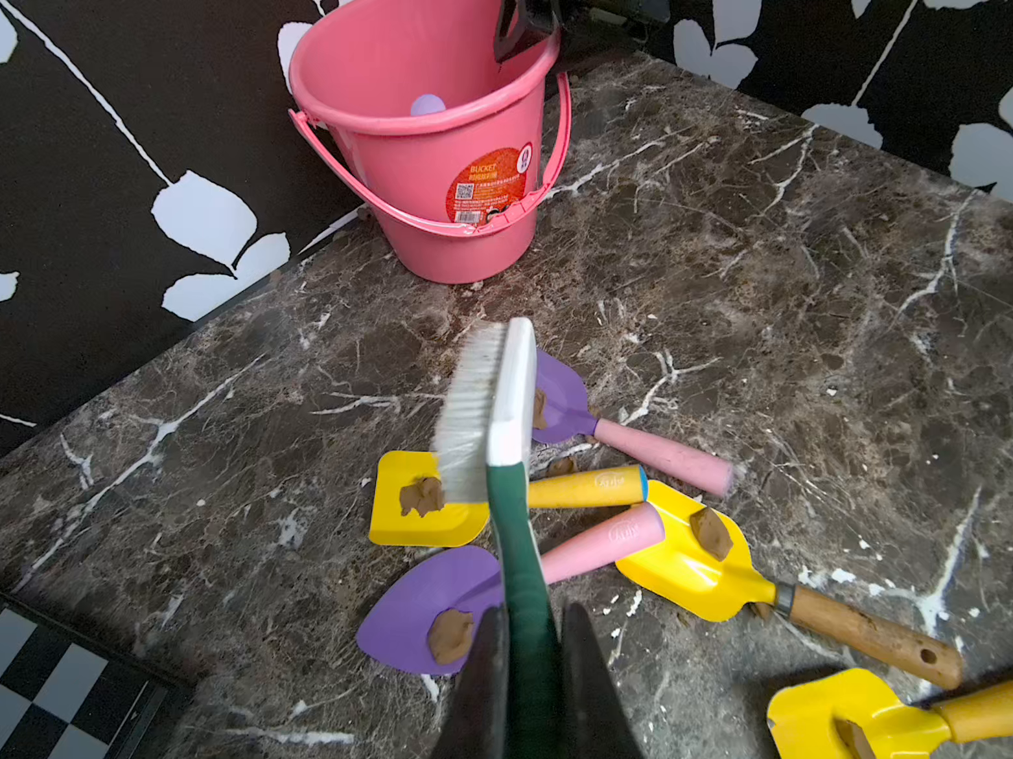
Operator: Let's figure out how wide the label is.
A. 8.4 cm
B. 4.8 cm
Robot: B. 4.8 cm
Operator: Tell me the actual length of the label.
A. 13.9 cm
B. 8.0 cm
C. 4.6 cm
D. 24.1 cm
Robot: B. 8.0 cm
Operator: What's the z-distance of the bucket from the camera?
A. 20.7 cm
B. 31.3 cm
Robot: B. 31.3 cm
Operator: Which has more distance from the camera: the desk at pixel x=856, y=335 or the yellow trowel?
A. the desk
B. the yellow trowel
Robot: A. the desk
